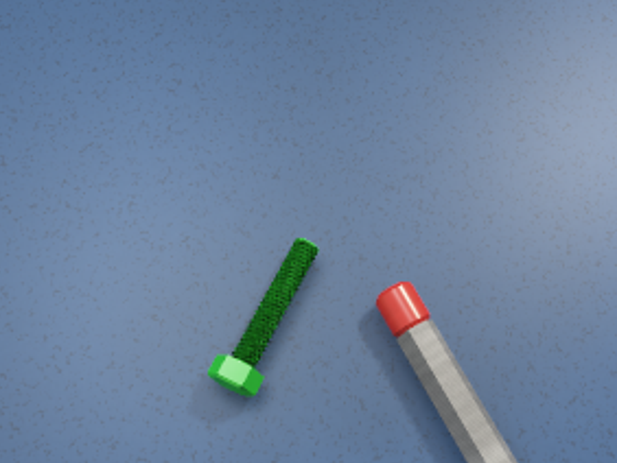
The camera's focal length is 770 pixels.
Checking: how far is the bolt located at (263, 324) from my camera right now?
A. 708 millimetres
B. 162 millimetres
C. 338 millimetres
D. 77 millimetres

B. 162 millimetres

I need to know: is the spot at pixel (31, 108) nearer the camera than the spot at pixel (198, 444) is?
A. Yes
B. No

B. No

Depth of the spot at pixel (246, 254) from the viewer?
A. 175 millimetres
B. 113 millimetres
C. 73 millimetres

A. 175 millimetres

What's the depth to the spot at pixel (390, 51)?
A. 196 millimetres
B. 96 millimetres
C. 402 millimetres
D. 47 millimetres

A. 196 millimetres

How far into the scene is the spot at pixel (154, 188), counting from the camera?
A. 324 millimetres
B. 180 millimetres

B. 180 millimetres

